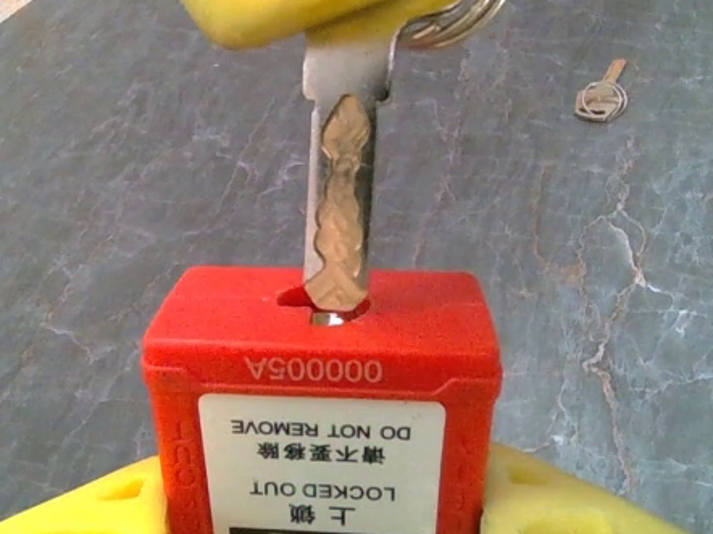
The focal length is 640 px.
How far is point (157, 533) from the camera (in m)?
0.069
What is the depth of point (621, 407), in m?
0.241
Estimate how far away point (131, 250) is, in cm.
35.1
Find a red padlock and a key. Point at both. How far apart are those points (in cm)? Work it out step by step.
Red padlock: pixel (325, 449), depth ~ 7.1 cm
Key: pixel (347, 70), depth ~ 6.6 cm
Offset in the image plane ~ 4.1 cm
Depth offset = 7.1 - 6.6 = 0.5 cm
Total distance = sqrt(offset in the image plane**2 + depth offset**2) = sqrt(4.1**2 + 0.5**2) = 4.1 cm
